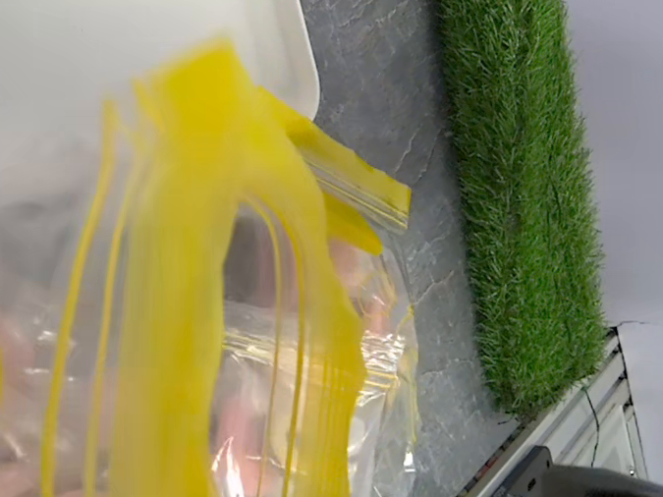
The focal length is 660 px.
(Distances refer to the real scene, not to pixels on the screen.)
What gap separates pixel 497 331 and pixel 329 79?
223 millimetres

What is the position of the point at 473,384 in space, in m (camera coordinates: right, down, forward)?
(0.105, 0.100, 0.528)

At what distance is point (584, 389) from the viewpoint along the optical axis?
0.683 m

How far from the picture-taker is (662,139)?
27.50 inches

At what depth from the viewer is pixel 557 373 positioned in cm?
55.5

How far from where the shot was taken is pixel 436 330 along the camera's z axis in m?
0.498

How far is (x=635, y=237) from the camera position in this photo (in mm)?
734

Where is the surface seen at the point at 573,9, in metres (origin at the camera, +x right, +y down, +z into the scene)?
(0.225, -0.213, 0.706)

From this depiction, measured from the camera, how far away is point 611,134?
0.720 metres

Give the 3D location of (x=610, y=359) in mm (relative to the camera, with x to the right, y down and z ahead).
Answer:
(285, 114, 745)

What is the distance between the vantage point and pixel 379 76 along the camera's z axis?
0.483 m

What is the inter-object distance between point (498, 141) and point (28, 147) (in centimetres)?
35.3

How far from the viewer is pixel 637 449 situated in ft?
2.526

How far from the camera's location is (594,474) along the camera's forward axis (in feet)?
0.408

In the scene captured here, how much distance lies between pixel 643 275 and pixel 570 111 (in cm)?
23.8

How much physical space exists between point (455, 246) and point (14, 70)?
355 mm

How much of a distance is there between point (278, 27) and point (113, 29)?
0.110m
